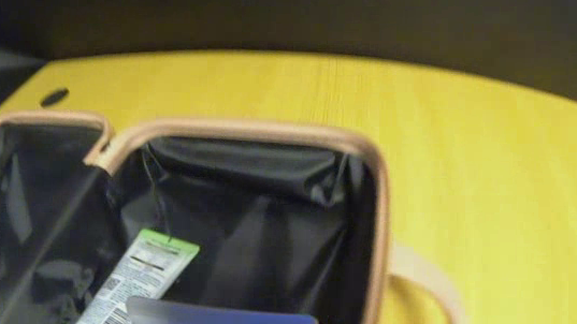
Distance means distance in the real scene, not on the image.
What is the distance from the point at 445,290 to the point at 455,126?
265 millimetres

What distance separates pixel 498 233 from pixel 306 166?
0.668 feet

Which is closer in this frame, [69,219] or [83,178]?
[69,219]

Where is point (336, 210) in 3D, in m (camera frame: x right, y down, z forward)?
(0.042, 0.045, 0.286)

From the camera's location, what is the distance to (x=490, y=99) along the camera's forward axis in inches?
17.26

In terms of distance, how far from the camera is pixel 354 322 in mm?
173

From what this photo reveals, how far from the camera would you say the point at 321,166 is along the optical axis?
279mm

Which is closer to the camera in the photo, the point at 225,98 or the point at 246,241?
the point at 246,241

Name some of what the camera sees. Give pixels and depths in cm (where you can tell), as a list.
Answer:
- suitcase (261, 135): 28.4 cm
- yellow wood-grain table (520, 230)

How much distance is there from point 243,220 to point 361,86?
0.270 meters

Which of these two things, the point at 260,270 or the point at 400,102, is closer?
the point at 260,270

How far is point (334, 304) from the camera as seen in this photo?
0.710 feet

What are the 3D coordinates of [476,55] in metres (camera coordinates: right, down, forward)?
(0.272, -0.172, 0.412)

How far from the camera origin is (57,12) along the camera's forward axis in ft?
1.219

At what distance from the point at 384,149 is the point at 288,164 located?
13.1 cm

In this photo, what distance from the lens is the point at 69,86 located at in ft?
1.534

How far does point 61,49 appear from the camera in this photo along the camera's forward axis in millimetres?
452

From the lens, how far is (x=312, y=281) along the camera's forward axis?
0.792 feet
